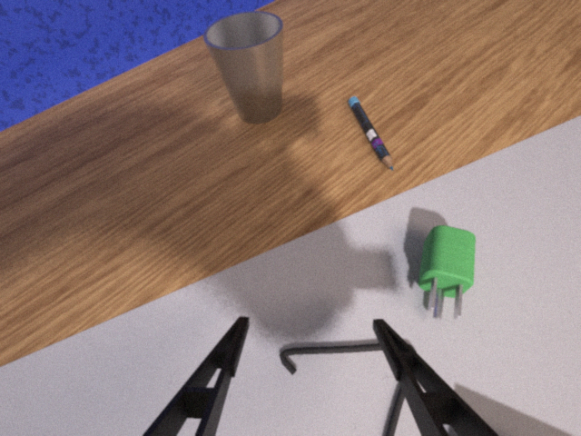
> Figure out whether the pencil at (371, 133) or the charger at (447, 267) is nearer the camera.
charger
> what depth is point (146, 310) at
Use mm. Leave out the unit.
190
> Distance from camera: which is greater, the cup at (251, 64) or point (5, 41)?
point (5, 41)
> What's the additional depth of point (485, 51) compared with point (11, 387) (mm)? Leave out the unit.
146
> What's the distance to point (519, 242) from the camera position (mm)? Leave out the unit.
191
> In this picture, how far from the camera is point (580, 213) (mm)? Leave out the unit.
198
